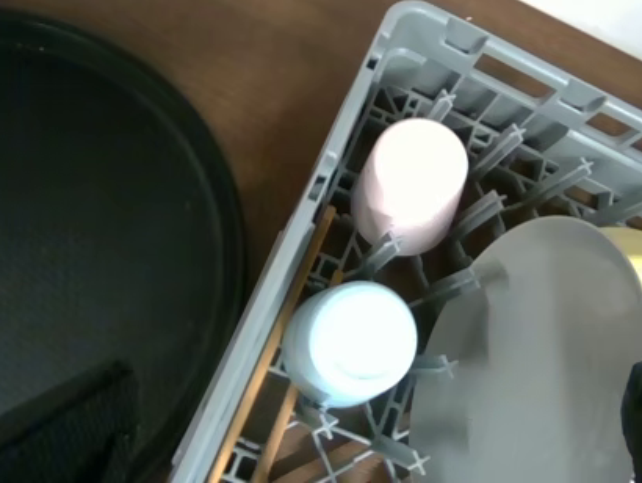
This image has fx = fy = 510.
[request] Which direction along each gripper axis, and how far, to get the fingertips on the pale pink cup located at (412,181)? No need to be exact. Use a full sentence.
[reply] Move the gripper 18 millimetres to the right, 43 millimetres down and 204 millimetres forward.
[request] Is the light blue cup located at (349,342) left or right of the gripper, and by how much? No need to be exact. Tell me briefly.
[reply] 15 millimetres to the left, roughly.
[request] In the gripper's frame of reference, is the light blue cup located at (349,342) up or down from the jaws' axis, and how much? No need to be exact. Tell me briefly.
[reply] It's 100 millimetres down.
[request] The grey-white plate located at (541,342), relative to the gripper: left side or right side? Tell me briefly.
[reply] The answer is right.
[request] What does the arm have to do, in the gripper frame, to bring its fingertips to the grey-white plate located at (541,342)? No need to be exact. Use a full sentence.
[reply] The gripper should go 87 millimetres to the right, 115 millimetres down and 149 millimetres forward.
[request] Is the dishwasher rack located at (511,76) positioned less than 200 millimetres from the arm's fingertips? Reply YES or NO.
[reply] NO
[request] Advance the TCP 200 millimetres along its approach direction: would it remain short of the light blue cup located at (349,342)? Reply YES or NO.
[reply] NO
